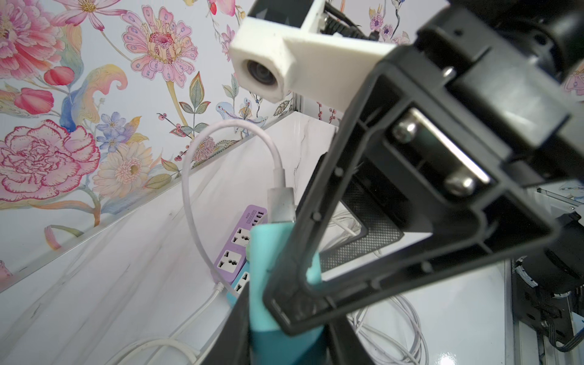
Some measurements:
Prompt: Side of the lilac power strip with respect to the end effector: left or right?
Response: left

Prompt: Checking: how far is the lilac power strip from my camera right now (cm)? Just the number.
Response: 37.1

